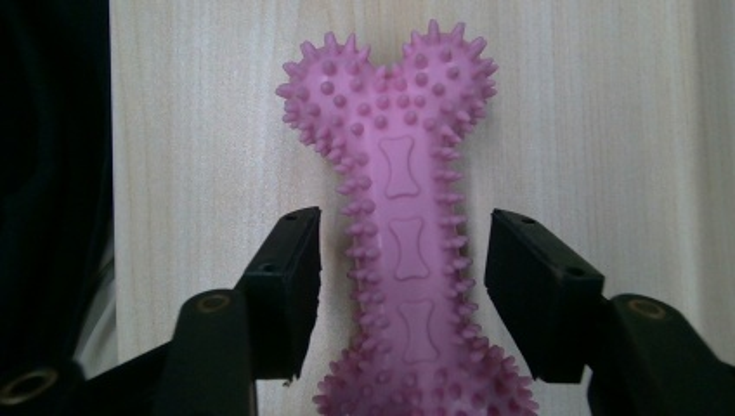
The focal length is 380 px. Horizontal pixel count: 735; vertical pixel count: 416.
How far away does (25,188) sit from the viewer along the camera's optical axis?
178 mm

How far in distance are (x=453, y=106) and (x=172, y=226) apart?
9.7cm

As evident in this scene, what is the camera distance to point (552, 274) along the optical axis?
6.9 cm

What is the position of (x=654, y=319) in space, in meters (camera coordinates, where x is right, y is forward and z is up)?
(0.047, 0.062, -0.018)

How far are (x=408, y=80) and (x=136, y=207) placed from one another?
0.319 feet

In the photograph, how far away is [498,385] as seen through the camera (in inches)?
3.48

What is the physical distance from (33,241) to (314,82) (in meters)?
0.176

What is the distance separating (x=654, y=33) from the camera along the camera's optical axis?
0.401 ft

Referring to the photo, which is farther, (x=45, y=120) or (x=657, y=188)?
(x=45, y=120)

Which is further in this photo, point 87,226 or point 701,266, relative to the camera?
point 87,226

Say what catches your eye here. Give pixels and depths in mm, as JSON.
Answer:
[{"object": "pink spiked bone toy", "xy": [397, 234], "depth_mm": 98}]

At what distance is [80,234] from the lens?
19.3 centimetres

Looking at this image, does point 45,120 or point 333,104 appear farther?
point 45,120

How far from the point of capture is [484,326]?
10.2 cm

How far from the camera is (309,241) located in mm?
84

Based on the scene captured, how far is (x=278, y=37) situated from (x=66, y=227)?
153 mm

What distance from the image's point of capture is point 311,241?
85 mm

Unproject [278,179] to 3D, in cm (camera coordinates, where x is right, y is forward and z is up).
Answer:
(-2.9, 12.4, 0.9)
